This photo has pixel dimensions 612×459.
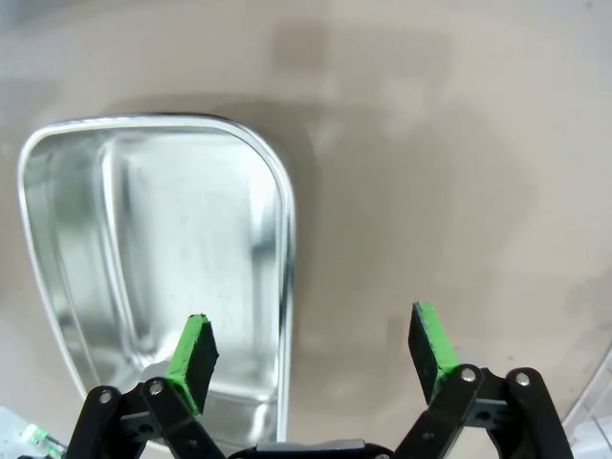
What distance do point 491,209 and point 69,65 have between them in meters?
0.24

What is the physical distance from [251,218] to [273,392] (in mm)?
117

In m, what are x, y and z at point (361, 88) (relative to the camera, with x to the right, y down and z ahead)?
(0.025, -0.065, 0.143)

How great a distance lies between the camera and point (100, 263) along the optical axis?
0.19m

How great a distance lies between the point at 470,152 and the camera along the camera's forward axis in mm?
147

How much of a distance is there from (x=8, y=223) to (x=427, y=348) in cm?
28.6

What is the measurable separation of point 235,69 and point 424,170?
0.10m

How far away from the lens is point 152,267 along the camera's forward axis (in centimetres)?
18.9

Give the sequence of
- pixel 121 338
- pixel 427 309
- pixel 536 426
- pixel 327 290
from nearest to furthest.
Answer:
pixel 536 426 < pixel 427 309 < pixel 327 290 < pixel 121 338

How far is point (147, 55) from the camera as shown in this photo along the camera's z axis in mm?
146

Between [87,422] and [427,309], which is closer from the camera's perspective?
[87,422]

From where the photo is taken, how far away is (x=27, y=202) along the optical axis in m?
0.12

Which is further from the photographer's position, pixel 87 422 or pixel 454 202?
pixel 454 202

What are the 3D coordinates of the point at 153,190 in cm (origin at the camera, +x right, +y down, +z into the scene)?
(-8.1, -2.4, 17.2)

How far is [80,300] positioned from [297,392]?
15.1cm

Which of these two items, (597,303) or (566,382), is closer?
(597,303)

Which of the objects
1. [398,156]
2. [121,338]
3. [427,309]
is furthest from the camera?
[121,338]

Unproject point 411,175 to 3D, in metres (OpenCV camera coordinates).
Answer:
(0.049, -0.028, 0.154)

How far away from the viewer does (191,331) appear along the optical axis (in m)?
0.12

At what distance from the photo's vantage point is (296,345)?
197 millimetres

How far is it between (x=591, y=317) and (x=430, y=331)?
15.5 cm

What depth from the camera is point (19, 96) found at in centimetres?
15.8

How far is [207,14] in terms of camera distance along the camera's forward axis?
136 mm
